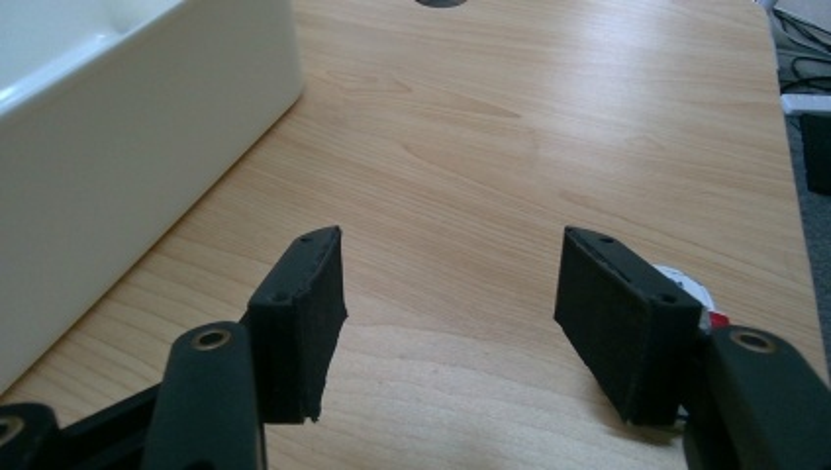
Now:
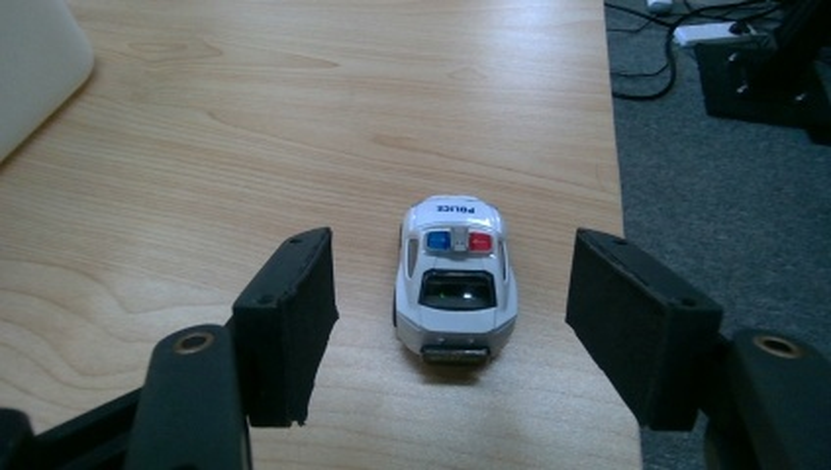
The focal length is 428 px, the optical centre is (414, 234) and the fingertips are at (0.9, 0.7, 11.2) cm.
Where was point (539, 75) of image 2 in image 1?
[718, 153]
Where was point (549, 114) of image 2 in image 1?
[731, 194]
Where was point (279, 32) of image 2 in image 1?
[461, 77]
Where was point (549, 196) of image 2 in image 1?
[738, 277]
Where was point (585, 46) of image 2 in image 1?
[761, 128]
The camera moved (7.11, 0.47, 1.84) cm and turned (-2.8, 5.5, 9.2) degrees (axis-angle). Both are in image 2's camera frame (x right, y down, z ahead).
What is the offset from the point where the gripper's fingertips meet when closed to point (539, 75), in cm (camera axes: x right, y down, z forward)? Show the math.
In image 1: (718, 153)
Lens distortion: small
With the camera's turn undone = (718, 153) rotated by (2.8, -5.5, -9.2) degrees = (646, 94)
Parallax in x = 646 - 539 = 107 px
Pixels from centre = 646 - 414 = 232 px
Depth = (focal length · move right - pixels from centre · move ahead) / parallax = (428 · 7.11 - 232 · 1.84) / 107 = (3043.08 - 426.88) / 107 = 2616.2 / 107 = 24.5 cm
Right of the camera = (x - centre x) · depth / focal length = (539 - 414) · 24.5 / 428 = 7.2 cm
Down from the camera = (y - centre y) · depth / focal length = (75 - 234) · 24.5 / 428 = -9.1 cm
Offset = (right, down, depth) - fingertips = (7.2, -9.1, 24.5) - (0.9, 0.7, 11.2) = (6.3, -9.8, 13.3) cm
Between the fingers? no
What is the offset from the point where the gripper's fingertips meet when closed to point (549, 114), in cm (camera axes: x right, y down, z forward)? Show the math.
In image 1: (731, 194)
Lens distortion: small
With the camera's turn undone = (731, 194) rotated by (2.8, -5.5, -9.2) degrees = (663, 132)
Parallax in x = 663 - 549 = 114 px
Pixels from centre = 663 - 414 = 249 px
Depth = (focal length · move right - pixels from centre · move ahead) / parallax = (428 · 7.11 - 249 · 1.84) / 114 = (3043.08 - 458.16) / 114 = 2584.92 / 114 = 22.7 cm
Right of the camera = (x - centre x) · depth / focal length = (549 - 414) · 22.7 / 428 = 7.2 cm
Down from the camera = (y - centre y) · depth / focal length = (114 - 234) · 22.7 / 428 = -6.4 cm
Offset = (right, down, depth) - fingertips = (7.2, -6.4, 22.7) - (0.9, 0.7, 11.2) = (6.3, -7.1, 11.5) cm
Between the fingers? no
